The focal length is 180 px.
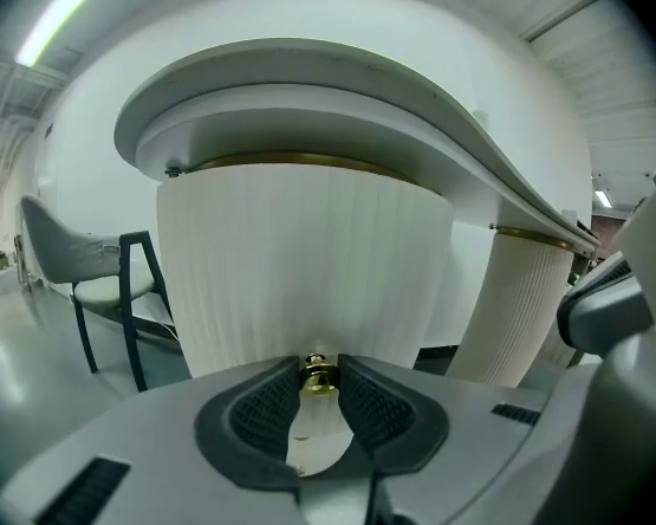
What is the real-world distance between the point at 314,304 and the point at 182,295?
3.64 inches

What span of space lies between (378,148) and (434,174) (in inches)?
2.95

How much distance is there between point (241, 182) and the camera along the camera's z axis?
0.267 feet

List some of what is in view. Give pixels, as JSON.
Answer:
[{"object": "chair", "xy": [108, 277]}]

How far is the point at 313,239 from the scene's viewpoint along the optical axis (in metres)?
0.095

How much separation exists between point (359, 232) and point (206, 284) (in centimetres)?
9.8

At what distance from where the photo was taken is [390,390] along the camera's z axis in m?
0.060

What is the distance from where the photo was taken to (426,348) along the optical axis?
0.840m

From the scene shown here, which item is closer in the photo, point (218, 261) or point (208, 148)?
point (218, 261)

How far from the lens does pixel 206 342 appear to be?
0.103 m

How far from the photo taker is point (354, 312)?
0.107 m

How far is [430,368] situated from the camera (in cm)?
78.4

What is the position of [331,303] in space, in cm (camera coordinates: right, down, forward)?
(0.2, 2.4, 10.3)

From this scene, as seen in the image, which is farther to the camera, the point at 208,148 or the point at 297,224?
the point at 208,148

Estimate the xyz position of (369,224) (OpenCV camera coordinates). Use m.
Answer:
(0.024, -0.022, 0.100)

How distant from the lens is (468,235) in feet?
2.407

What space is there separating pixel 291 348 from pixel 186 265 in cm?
8.6

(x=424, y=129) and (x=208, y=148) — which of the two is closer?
(x=424, y=129)
